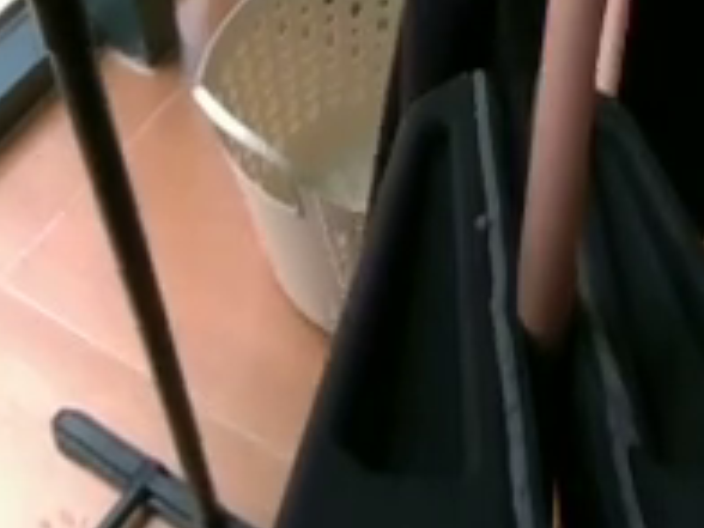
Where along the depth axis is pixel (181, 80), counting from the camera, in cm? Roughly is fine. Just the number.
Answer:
153
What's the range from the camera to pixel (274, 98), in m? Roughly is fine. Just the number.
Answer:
1.28
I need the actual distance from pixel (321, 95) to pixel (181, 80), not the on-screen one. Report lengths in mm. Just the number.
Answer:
286
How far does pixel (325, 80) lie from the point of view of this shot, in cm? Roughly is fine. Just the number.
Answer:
131
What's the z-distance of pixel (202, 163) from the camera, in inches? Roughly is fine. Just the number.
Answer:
58
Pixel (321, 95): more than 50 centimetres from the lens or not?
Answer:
Yep.
